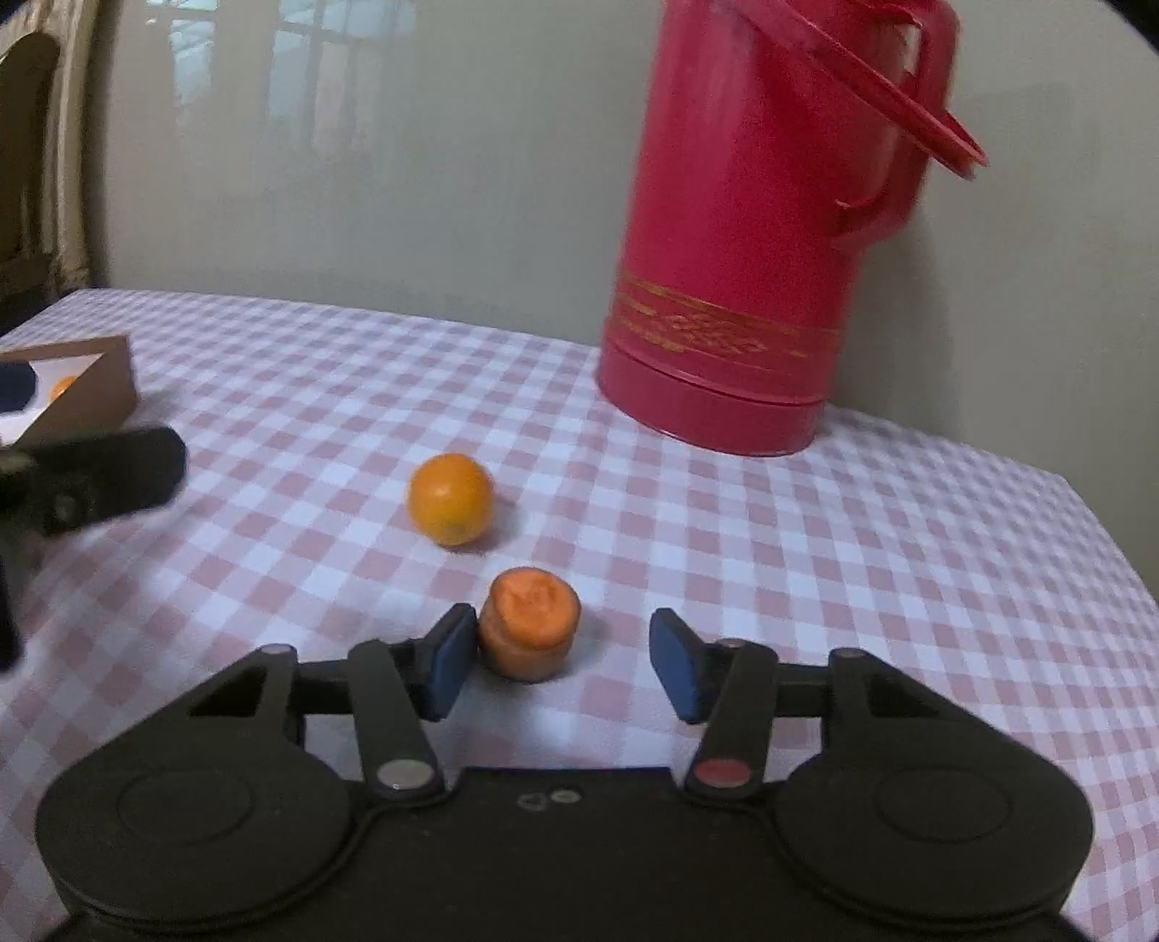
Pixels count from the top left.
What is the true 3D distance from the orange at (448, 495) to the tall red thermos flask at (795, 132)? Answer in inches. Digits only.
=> 9.0
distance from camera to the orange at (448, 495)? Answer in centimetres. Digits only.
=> 19.0
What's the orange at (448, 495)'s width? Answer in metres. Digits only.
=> 0.032
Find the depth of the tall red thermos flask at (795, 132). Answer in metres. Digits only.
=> 0.198
